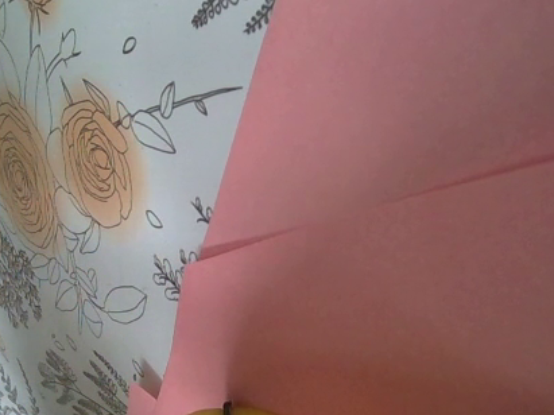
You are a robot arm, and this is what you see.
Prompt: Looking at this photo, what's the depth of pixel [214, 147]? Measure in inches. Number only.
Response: 3.0

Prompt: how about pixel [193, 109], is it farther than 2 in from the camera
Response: yes

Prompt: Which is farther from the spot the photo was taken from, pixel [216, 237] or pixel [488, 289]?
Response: pixel [216, 237]

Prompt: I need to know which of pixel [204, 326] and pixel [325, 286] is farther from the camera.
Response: pixel [204, 326]

